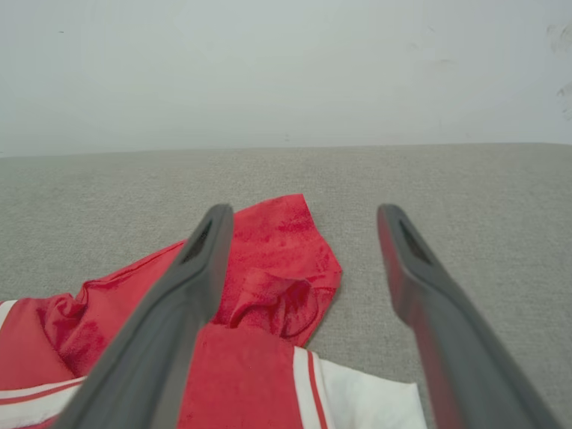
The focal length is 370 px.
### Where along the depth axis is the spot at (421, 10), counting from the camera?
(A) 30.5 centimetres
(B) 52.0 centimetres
B

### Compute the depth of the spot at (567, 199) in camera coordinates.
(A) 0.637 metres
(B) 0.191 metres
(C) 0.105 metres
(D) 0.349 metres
D

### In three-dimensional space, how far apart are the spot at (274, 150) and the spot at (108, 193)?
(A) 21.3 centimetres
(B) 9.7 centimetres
A

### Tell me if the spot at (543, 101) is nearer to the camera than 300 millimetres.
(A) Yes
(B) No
B

